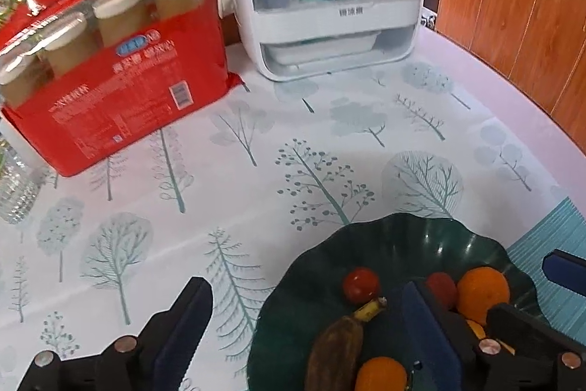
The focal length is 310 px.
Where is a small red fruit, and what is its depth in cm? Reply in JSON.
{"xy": [360, 284], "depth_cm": 22.1}
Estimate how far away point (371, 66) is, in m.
0.427
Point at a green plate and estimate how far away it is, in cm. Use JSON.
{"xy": [402, 246], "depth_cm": 24.8}
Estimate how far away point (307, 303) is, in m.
0.226
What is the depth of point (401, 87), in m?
0.394
